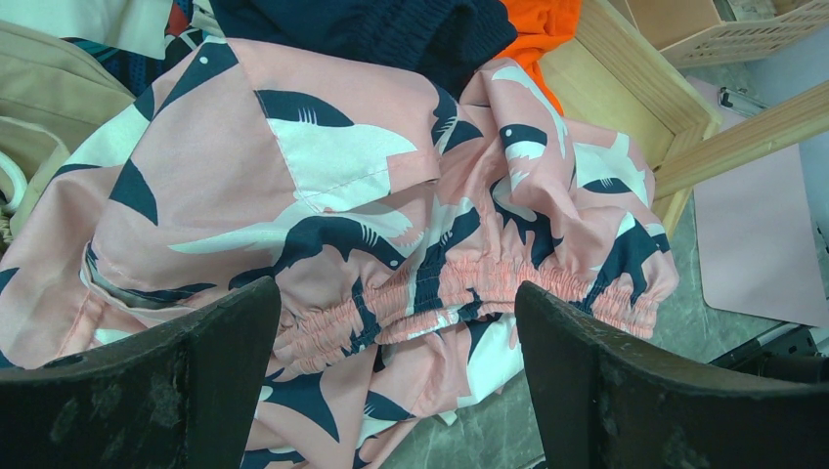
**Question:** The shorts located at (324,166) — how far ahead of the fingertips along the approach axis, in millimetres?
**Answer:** 76 mm more.

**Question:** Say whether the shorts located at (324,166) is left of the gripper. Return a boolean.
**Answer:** true

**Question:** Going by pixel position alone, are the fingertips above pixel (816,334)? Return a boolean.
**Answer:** True.

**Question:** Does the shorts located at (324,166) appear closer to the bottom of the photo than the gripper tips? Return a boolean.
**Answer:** False.

